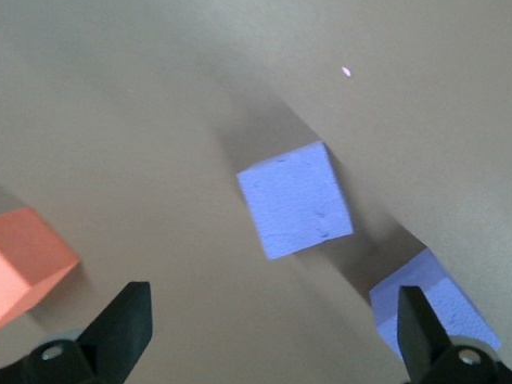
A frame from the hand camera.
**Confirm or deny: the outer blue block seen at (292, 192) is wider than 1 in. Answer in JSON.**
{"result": true}

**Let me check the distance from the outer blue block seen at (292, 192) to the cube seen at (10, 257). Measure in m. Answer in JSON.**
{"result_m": 0.210}

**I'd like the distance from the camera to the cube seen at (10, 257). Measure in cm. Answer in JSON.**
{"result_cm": 29.7}

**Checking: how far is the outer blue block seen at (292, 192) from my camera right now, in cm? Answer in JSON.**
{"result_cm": 27.0}

